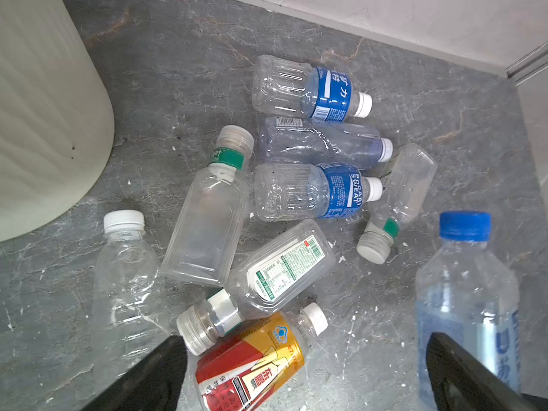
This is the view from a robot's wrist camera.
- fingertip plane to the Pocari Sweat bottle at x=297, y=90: 0.265 m
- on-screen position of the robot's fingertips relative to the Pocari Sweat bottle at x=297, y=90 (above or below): Below
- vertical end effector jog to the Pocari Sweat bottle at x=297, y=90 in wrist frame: Up by 0.073 m
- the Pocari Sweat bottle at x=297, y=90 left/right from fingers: Left by 0.009 m
